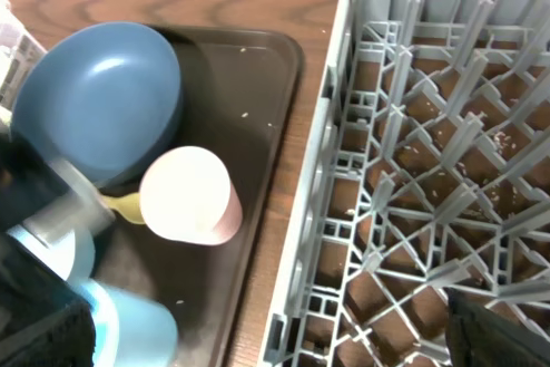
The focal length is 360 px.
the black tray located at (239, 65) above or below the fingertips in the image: Above
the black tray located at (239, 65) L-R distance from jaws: 29 millimetres to the left
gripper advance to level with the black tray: 369 millimetres
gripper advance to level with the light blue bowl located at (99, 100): 374 millimetres
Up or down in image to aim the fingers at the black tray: Up
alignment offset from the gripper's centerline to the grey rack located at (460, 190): 148 millimetres to the right, 36 millimetres down
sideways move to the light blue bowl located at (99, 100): 201 millimetres to the left
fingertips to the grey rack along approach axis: 180 millimetres
